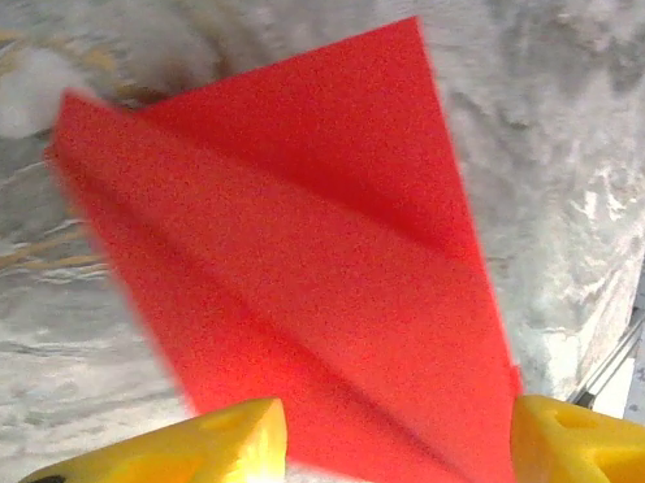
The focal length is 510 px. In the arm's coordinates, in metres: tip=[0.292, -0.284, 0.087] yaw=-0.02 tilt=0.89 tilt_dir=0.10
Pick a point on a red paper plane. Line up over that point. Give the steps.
Red paper plane: pixel (276, 212)
Where the gripper would land: (213, 320)
Gap right in the image ≈ 0.012 m
Gap up in the image ≈ 0.028 m
Image right, in the arm's axes = (cos(yaw), sin(yaw)) = (cos(-0.02), sin(-0.02)) = (1.000, -0.020)
Image up, in the arm's axes = (-sin(yaw), cos(yaw)) = (0.020, 1.000)
Move = gap right × image right + gap up × image up = 0.012 × (1.000, -0.020) + 0.028 × (0.020, 1.000) = (0.013, 0.028) m
Target = tip + move = (0.292, -0.284) + (0.013, 0.028) = (0.305, -0.256) m
Length of the move = √(0.013² + 0.028²) = 0.031 m
Lined up before moving (within 0.02 m)? 0.031 ≥ 0.02, so no
